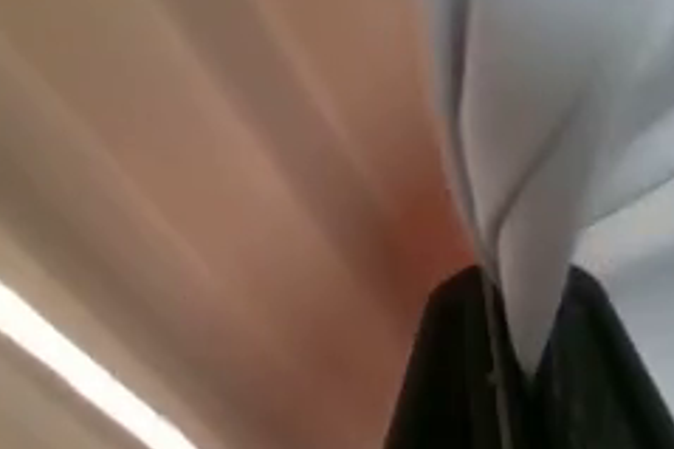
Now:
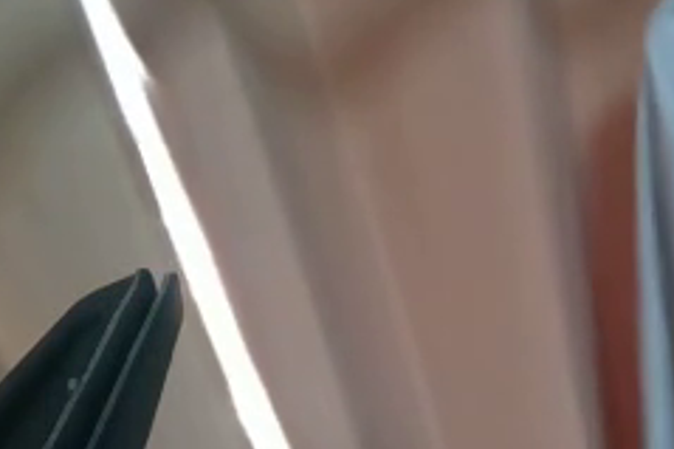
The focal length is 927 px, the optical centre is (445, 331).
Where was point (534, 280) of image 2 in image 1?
[148, 30]
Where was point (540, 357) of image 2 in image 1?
[193, 105]
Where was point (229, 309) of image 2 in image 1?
out of view
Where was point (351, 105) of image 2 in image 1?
out of view
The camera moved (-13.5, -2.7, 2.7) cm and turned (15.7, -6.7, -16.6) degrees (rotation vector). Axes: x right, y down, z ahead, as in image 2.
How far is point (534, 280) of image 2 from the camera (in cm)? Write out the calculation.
In image 1: (148, 30)
Lens distortion: small
Corrected for the turn = (148, 30) rotated by (-15.7, 6.7, 16.6) degrees = (331, 244)
Disparity in x = 331 − 534 = -203 px
Pixels from centre = 331 − 445 = -114 px
Depth = (focal length × move right − pixels from centre × move ahead) / disparity = (927 × (-13.5) − (-114) × 2.7) / (-203) = (-12514.5 − (-307.8)) / (-203) = -12206.7 / (-203) = 60.1 cm
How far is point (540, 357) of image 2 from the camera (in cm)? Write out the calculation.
In image 1: (193, 105)
Lens distortion: small
Corrected for the turn = (193, 105) rotated by (-15.7, 6.7, 16.6) degrees = (347, 319)
Disparity in x = 347 − 540 = -193 px
Pixels from centre = 347 − 445 = -98 px
Depth = (focal length × move right − pixels from centre × move ahead) / disparity = (927 × (-13.5) − (-98) × 2.7) / (-193) = (-12514.5 − (-264.6)) / (-193) = -12249.9 / (-193) = 63.5 cm
